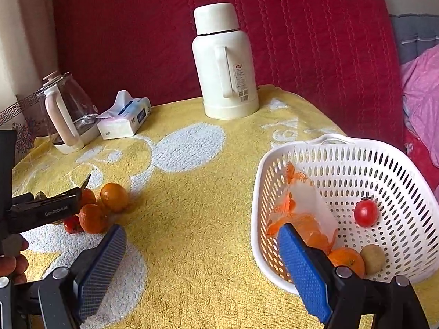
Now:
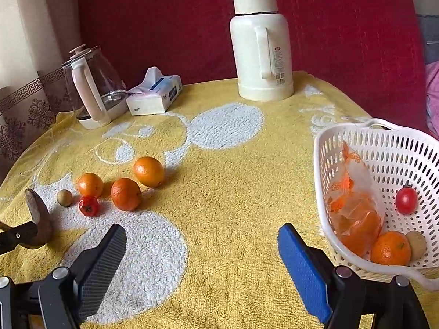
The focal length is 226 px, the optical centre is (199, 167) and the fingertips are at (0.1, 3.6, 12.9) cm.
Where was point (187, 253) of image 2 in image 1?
[146, 273]
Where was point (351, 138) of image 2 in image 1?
[302, 156]
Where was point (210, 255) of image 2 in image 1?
[167, 274]
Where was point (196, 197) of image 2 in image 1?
[156, 220]
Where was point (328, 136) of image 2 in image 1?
[277, 156]
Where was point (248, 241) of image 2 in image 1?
[201, 261]
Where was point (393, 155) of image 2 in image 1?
[351, 168]
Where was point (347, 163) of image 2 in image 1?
[291, 184]
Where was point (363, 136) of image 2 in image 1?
[316, 153]
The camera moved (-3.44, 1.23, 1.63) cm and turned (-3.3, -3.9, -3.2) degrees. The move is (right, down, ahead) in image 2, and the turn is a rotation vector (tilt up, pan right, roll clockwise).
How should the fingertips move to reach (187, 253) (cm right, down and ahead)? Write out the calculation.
Same point in image 1: (146, 273)
Lens distortion: too large to triangulate
Depth ≈ 20.5 cm
Right of the camera ≈ -1.2 cm
Down from the camera ≈ 8.2 cm
From the fingertips = (right, down, depth) − fingertips = (-1.2, 8.2, 20.5) − (0.1, 3.6, 12.9) = (-1.3, 4.6, 7.6) cm
Between the fingers? no
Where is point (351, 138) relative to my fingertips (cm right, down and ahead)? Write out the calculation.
Same point in image 1: (302, 156)
Lens distortion: too large to triangulate
Depth ≈ 19.5 cm
Right of the camera ≈ 15.8 cm
Down from the camera ≈ -3.0 cm
From the fingertips = (right, down, depth) − fingertips = (15.8, -3.0, 19.5) − (0.1, 3.6, 12.9) = (15.7, -6.6, 6.6) cm
Between the fingers? no
